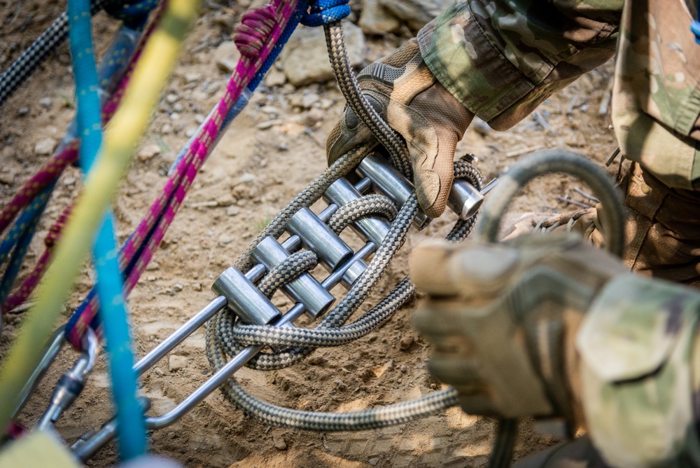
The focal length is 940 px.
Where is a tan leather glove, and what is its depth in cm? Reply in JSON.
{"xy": [509, 319], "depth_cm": 52.1}
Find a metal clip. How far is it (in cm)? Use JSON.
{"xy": [71, 382], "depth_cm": 61.3}
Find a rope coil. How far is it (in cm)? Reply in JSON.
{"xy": [254, 30], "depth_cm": 73.1}
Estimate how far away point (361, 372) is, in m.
0.834
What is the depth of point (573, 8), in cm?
72.2
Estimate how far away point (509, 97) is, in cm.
79.4
